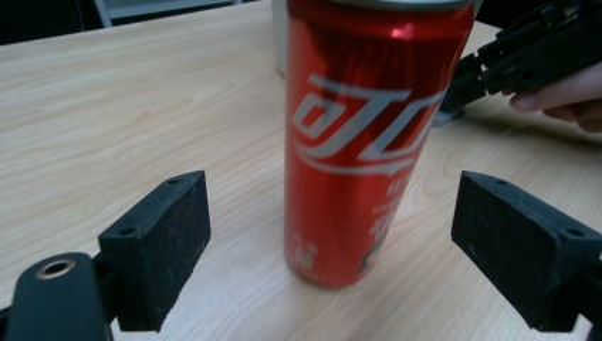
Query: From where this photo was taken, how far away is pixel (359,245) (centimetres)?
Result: Close to 14.3 cm.
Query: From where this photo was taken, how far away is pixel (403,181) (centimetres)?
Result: Close to 12.4 cm.
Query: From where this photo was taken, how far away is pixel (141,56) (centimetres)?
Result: Close to 36.4 cm.
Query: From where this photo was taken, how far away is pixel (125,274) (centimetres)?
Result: Close to 6.2 cm.
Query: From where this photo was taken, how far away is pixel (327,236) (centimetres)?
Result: Close to 13.9 cm.
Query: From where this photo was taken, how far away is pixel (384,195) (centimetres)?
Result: Close to 12.1 cm.
